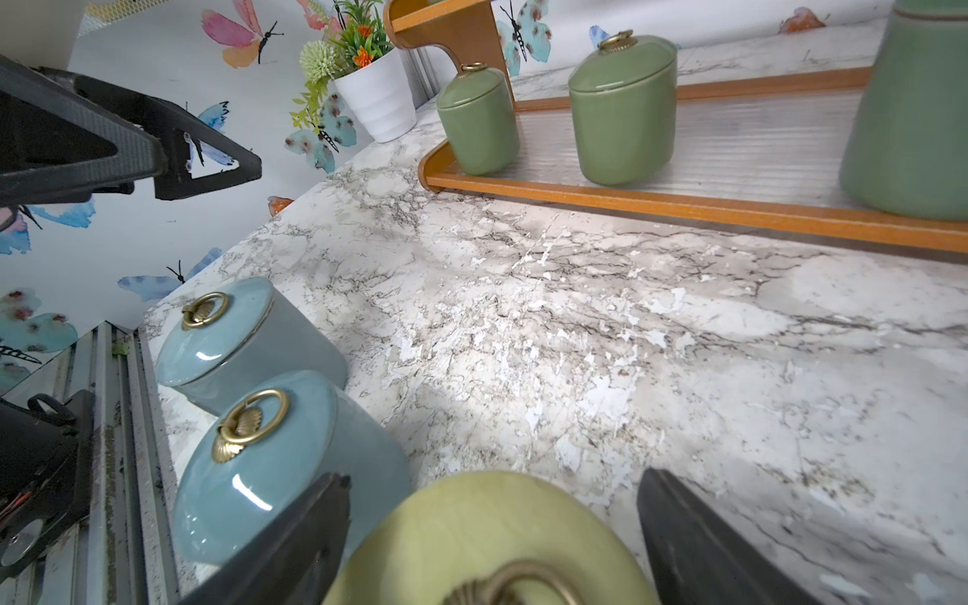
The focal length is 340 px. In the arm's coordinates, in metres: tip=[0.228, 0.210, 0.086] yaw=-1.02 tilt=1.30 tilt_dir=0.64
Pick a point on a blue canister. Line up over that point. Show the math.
Blue canister: at (243, 337)
Going straight down, the gripper lands at: (556, 565)
Offset right in the picture ≈ -0.152 m
Offset up in the picture ≈ 0.093 m
Picture right, in the arm's axes = (cos(yaw), sin(yaw)) = (cos(-1.02), sin(-1.02)) = (0.523, -0.852)
Picture up, in the arm's axes = (-sin(yaw), cos(yaw)) = (0.852, 0.523)
Move = offset right × picture right + offset up × picture up = -0.152 × (0.523, -0.852) + 0.093 × (0.852, 0.523) = (0.000, 0.178) m
New position = tip + move = (0.228, 0.210) + (0.000, 0.178) = (0.228, 0.388) m
Length of the move = √(0.000² + 0.178²) = 0.178 m
Lined up before moving (within 0.02 m)? 0.178 ≥ 0.02, so no
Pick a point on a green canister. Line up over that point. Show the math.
Green canister: at (623, 80)
Going straight down, the gripper lands at: (556, 565)
Offset right in the picture ≈ 0.094 m
Offset up in the picture ≈ 0.220 m
Picture right, in the arm's axes = (cos(yaw), sin(yaw)) = (cos(-1.02), sin(-1.02)) = (0.523, -0.852)
Picture up, in the arm's axes = (-sin(yaw), cos(yaw)) = (0.852, 0.523)
Move = offset right × picture right + offset up × picture up = 0.094 × (0.523, -0.852) + 0.220 × (0.852, 0.523) = (0.237, 0.035) m
New position = tip + move = (0.228, 0.210) + (0.237, 0.035) = (0.465, 0.245) m
Length of the move = √(0.237² + 0.035²) = 0.240 m
Lined up before moving (within 0.02 m)? 0.240 ≥ 0.02, so no
